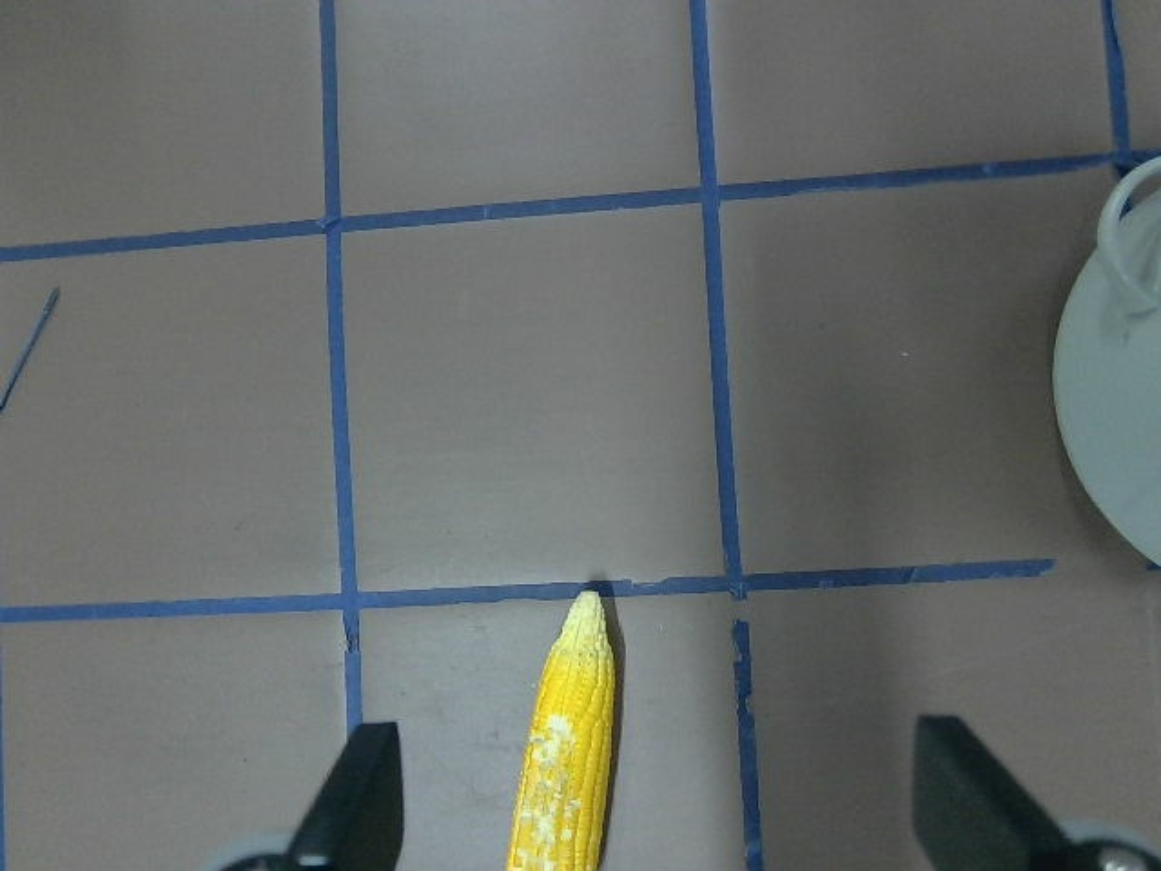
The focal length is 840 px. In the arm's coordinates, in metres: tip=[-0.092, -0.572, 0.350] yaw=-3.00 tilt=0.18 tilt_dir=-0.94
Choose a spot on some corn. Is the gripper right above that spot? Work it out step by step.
Corn: pixel (557, 817)
Going straight down, the gripper lands at: (657, 564)
Offset right in the image ≈ -0.057 m
Offset up in the image ≈ -0.136 m
Image right, in the arm's axes = (cos(yaw), sin(yaw)) = (cos(-3.00), sin(-3.00)) = (-0.990, -0.141)
Image up, in the arm's axes = (-sin(yaw), cos(yaw)) = (0.141, -0.990)
Move = offset right × image right + offset up × image up = -0.057 × (-0.990, -0.141) + (-0.136) × (0.141, -0.990) = (0.037, 0.143) m
New position = tip + move = (-0.092, -0.572) + (0.037, 0.143) = (-0.055, -0.429) m
Length of the move = √(0.037² + 0.143²) = 0.148 m
Lined up (within 0.02 m)? 0.148 ≥ 0.02, so no
